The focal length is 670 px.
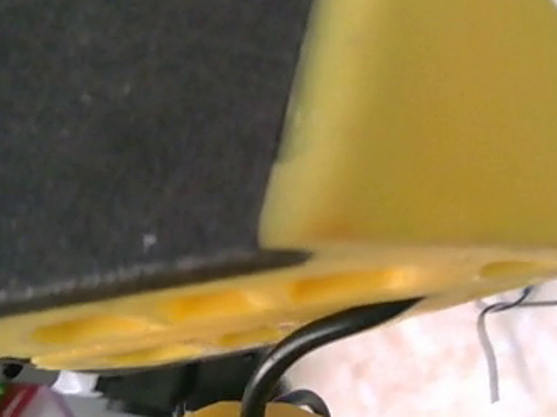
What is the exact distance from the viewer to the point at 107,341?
6.2 cm

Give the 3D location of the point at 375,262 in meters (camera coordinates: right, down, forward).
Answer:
(0.007, 0.004, 0.048)

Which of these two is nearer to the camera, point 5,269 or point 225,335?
point 5,269

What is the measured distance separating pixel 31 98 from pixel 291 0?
0.066 feet

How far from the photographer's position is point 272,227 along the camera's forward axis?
1.67 inches

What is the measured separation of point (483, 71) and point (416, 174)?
0.037 feet

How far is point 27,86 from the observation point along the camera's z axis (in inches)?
1.87

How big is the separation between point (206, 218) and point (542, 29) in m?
0.033

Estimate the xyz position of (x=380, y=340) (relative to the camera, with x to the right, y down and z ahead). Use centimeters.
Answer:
(7.1, 9.2, 47.2)

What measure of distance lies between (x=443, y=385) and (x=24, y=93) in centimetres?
41.2

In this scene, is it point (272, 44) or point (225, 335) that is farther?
point (225, 335)

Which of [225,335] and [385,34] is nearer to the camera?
[385,34]

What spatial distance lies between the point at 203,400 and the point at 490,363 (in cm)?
22.7

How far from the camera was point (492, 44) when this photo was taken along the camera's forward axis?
0.052 metres

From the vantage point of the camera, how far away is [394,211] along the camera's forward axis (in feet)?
0.146

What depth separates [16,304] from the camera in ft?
0.144

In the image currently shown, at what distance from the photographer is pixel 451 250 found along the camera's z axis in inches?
1.91

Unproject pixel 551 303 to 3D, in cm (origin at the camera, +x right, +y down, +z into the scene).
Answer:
(15.5, 5.4, 38.6)

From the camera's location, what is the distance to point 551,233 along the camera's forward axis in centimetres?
5.3

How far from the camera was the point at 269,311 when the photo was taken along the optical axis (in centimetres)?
5.7
